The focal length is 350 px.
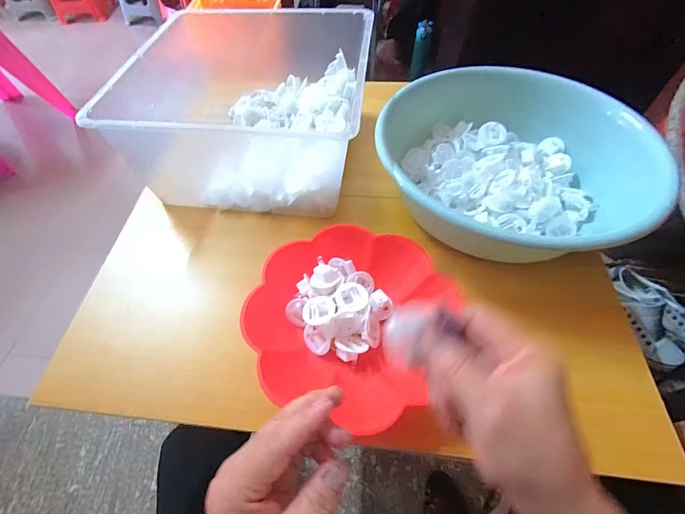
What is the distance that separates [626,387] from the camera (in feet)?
1.221

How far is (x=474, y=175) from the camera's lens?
452 mm

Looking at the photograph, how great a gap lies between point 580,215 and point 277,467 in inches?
17.05

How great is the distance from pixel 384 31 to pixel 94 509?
2.120m

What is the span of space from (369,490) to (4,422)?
87.6cm

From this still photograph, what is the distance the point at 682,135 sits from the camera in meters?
0.534

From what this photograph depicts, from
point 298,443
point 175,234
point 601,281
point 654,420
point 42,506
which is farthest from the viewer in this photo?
point 42,506

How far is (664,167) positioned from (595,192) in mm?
77

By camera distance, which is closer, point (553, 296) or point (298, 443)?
point (298, 443)

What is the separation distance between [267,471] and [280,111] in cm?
50.1

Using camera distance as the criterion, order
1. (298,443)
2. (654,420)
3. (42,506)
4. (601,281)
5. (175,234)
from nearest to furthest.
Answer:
(298,443)
(654,420)
(601,281)
(175,234)
(42,506)

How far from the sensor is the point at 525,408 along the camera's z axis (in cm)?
18.8

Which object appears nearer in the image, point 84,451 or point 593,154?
point 593,154

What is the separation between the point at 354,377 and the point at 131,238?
0.322 meters

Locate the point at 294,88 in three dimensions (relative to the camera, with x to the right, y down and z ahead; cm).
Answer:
(-8.0, -27.3, 55.1)

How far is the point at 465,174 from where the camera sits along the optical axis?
1.464ft

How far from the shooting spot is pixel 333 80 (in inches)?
20.34

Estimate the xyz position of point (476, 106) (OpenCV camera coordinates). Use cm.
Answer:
(20.0, -22.9, 54.0)

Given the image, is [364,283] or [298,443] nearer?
[298,443]

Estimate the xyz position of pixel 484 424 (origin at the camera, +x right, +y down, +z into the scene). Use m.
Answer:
(0.073, 0.087, 0.192)

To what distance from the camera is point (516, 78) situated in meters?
0.496

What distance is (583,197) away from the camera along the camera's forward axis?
451mm

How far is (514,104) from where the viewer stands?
0.515 meters
